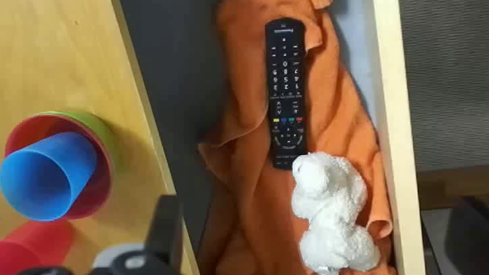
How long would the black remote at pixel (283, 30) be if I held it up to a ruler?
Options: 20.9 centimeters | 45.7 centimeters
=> 20.9 centimeters
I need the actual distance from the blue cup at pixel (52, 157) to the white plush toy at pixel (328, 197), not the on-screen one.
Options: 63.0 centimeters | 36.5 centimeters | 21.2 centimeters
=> 36.5 centimeters
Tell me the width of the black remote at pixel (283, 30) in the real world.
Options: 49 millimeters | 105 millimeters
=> 49 millimeters
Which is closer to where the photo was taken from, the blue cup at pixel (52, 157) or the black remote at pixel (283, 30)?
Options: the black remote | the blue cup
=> the blue cup
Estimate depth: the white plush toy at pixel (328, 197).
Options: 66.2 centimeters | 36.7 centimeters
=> 66.2 centimeters
